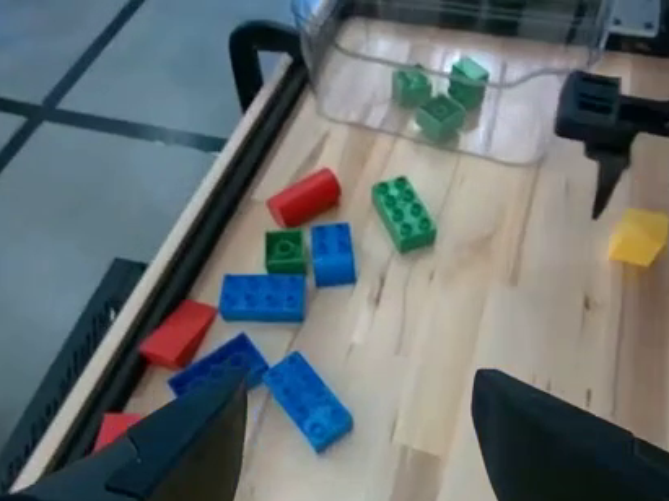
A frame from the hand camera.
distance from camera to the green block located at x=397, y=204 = 17 inches
